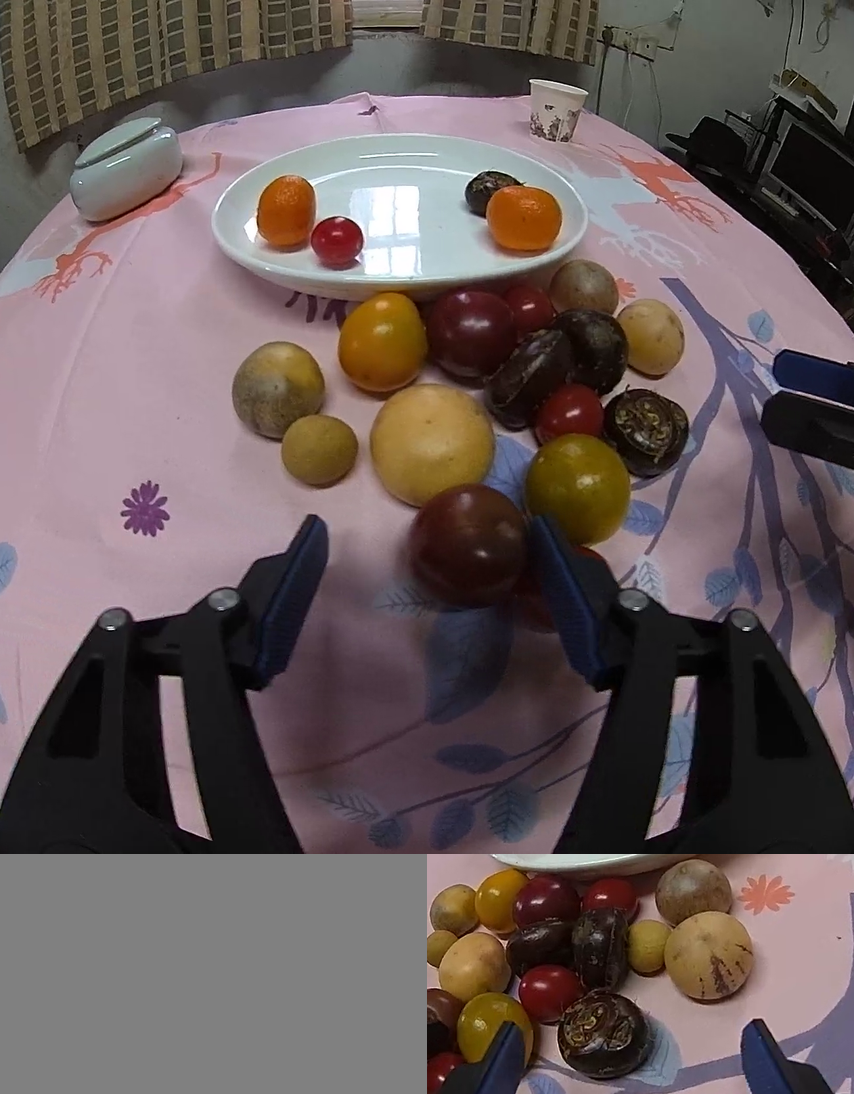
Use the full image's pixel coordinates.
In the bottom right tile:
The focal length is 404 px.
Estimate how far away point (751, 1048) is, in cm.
11.1
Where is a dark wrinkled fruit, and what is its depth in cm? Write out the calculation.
Location: (606, 1034)
Endpoints: (564, 1060), (643, 1014)
Apparent span = sqrt((643 - 564)^2 + (1060 - 1014)^2) = 91 px
Physical span: about 4.0 cm
Distance = focal length * physical span / apparent span = 404 * 4.0 / 91 = 17.8 cm
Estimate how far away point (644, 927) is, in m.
0.204
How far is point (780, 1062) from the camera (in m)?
0.094
